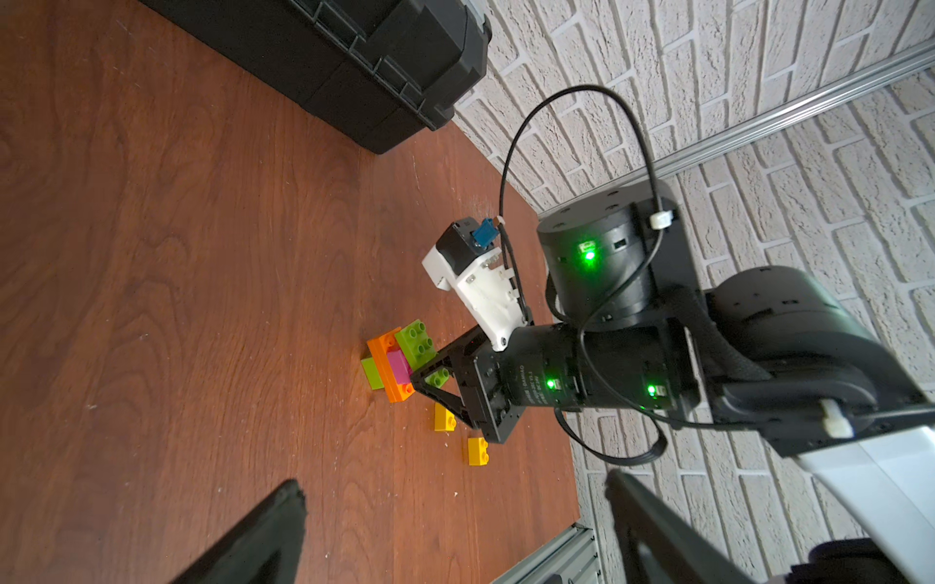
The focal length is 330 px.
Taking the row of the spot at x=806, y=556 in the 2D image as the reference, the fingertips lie above it.
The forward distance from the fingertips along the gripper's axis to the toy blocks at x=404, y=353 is 7.7 inches.
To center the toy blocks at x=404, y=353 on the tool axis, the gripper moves 2.1 inches left and 3.7 inches down.
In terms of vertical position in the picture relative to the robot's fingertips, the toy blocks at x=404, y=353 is further up.
